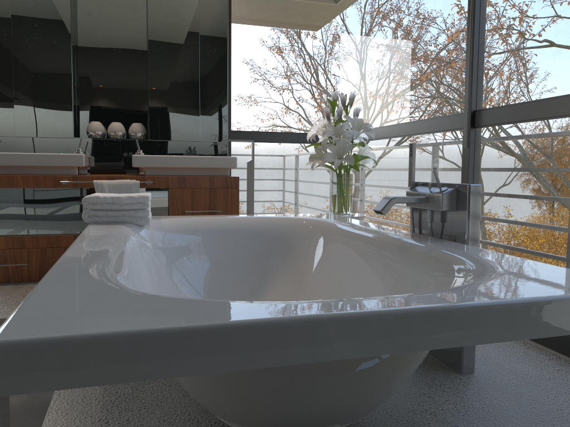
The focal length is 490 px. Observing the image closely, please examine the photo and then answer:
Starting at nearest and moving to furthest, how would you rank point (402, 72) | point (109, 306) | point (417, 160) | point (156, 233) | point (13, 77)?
1. point (109, 306)
2. point (156, 233)
3. point (13, 77)
4. point (417, 160)
5. point (402, 72)

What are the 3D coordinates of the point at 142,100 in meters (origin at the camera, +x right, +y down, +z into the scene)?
(-1.17, -0.88, 4.04)

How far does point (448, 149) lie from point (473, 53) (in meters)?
1.91

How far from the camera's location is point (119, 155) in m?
3.82

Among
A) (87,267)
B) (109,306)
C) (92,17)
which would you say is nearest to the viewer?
(109,306)

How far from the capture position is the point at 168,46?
12.6 ft

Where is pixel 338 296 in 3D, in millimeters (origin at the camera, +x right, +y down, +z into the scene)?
(229, 380, 2128)

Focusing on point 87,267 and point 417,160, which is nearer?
point 87,267

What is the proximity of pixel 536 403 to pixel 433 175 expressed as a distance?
4.98 metres

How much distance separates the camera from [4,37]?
3.53 m

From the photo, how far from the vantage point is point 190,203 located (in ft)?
11.6

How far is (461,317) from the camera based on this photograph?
0.95m

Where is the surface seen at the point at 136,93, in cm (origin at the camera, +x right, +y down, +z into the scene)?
(-121, -94, 403)

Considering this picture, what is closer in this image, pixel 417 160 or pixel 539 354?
pixel 539 354

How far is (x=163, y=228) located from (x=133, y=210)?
0.19 metres

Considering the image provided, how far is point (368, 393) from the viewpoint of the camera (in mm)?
1205

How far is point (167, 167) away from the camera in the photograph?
3538 millimetres

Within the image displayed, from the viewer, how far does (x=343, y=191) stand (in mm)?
3083

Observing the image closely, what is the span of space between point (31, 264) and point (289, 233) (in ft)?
6.05

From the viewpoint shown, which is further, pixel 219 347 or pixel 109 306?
pixel 109 306

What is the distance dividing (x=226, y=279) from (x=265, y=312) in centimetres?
167

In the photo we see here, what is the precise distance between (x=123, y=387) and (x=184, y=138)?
2.52 meters

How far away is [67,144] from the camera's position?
3706 mm
